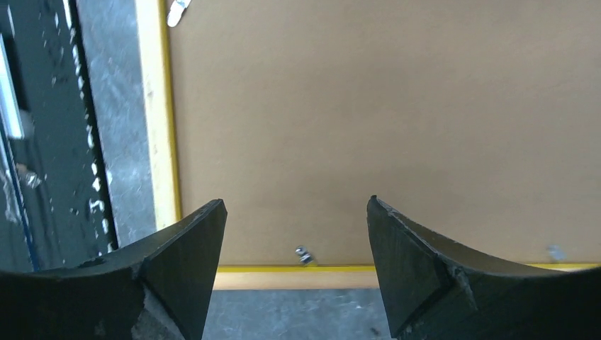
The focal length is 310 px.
deeper object, the spot at pixel (458, 271) vs the spot at pixel (290, 246): The spot at pixel (290, 246)
the spot at pixel (593, 115) camera range: 221mm
the spot at pixel (244, 221) distance to camera: 231mm
camera-to-spot at pixel (301, 309) distance: 259mm
